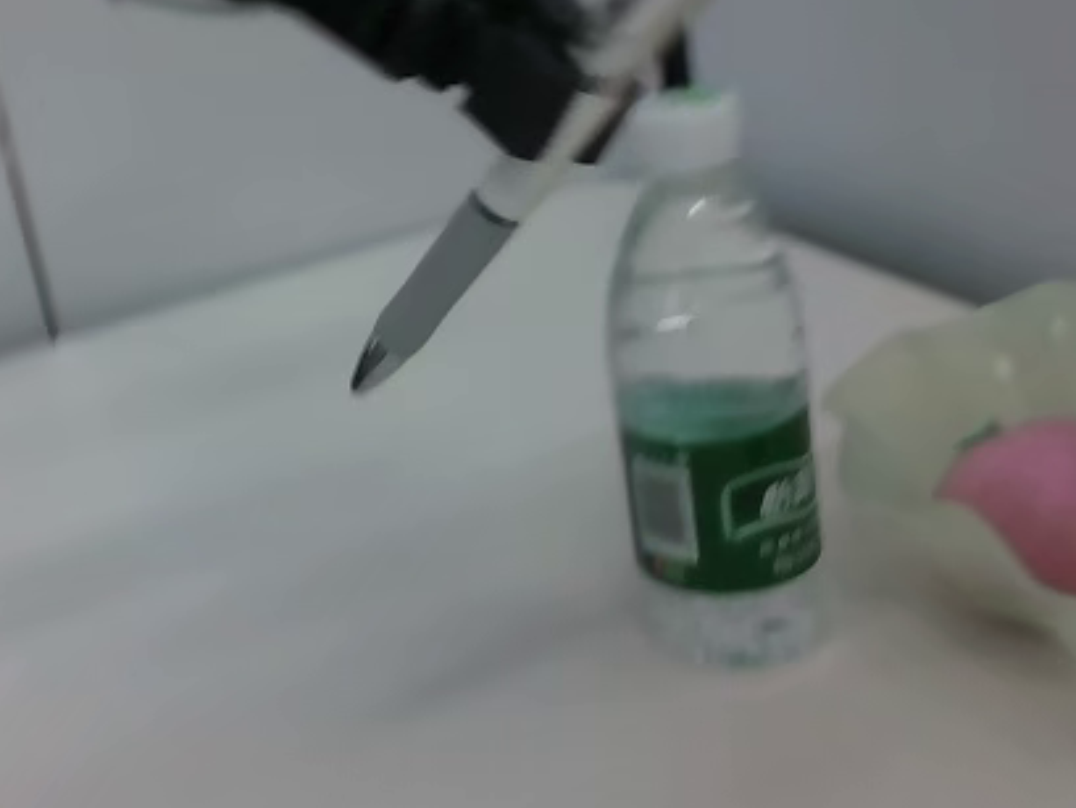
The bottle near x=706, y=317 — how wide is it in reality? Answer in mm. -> Roughly 55 mm
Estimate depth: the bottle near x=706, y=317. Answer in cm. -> Roughly 46.7 cm
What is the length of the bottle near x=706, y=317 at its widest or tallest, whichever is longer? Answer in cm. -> Roughly 18.2 cm
